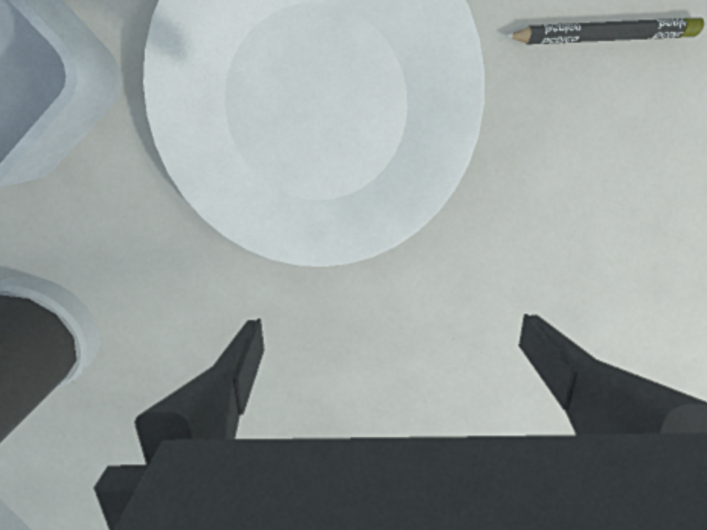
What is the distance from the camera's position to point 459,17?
0.741 feet

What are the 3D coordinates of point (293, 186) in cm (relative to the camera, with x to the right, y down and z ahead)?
(-4.0, -5.2, 27.0)

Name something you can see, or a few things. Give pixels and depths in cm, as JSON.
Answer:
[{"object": "pencil", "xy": [610, 31], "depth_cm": 23.7}, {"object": "plate", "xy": [314, 83], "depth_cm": 24.8}]

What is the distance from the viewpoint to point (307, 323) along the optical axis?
0.313m

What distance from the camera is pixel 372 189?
10.64 inches

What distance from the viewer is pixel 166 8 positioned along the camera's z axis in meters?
0.220

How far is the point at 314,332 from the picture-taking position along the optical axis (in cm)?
31.6

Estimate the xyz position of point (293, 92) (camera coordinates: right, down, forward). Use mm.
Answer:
(-37, -105, 249)

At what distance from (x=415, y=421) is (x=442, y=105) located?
0.252 metres

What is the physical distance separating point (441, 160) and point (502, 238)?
0.077 metres

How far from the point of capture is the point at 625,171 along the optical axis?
0.903ft

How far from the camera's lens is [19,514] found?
0.384 m

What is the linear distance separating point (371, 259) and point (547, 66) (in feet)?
0.534

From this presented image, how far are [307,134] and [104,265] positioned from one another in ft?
0.581

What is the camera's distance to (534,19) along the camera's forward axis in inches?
9.53
